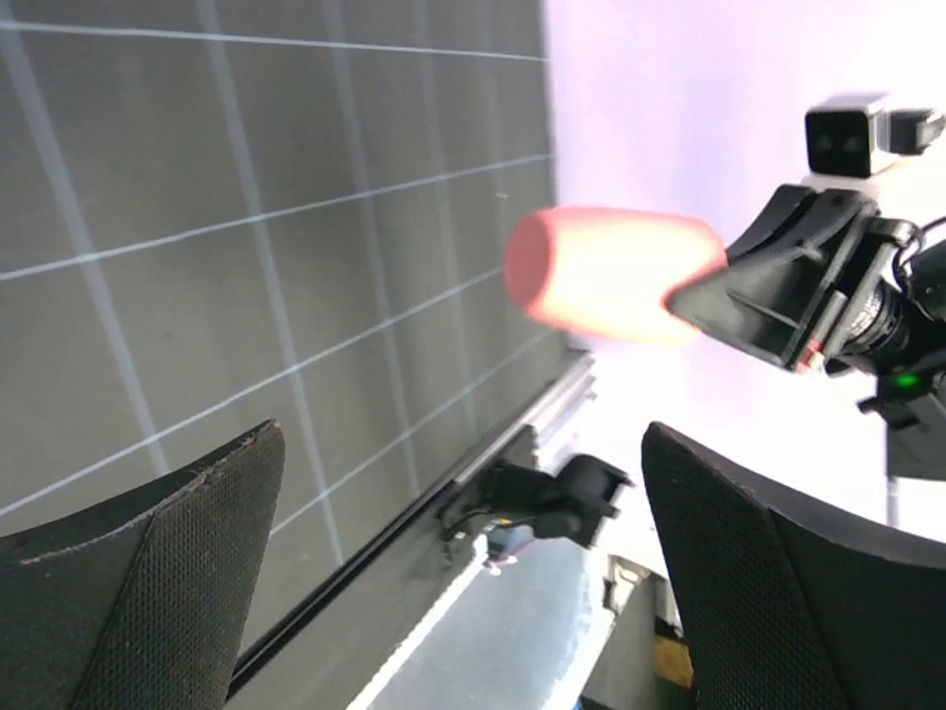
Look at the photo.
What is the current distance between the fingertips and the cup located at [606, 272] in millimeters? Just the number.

167

